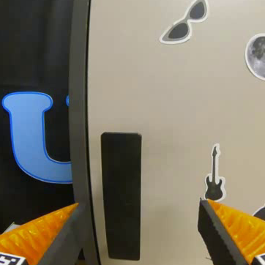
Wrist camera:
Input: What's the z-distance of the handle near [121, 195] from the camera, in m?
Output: 0.203
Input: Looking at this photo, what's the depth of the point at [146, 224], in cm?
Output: 21.3
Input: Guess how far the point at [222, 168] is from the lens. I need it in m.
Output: 0.200
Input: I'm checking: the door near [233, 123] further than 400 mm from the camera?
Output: no
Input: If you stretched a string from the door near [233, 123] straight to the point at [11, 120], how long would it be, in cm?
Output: 64.6
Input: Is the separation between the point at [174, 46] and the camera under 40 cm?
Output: yes
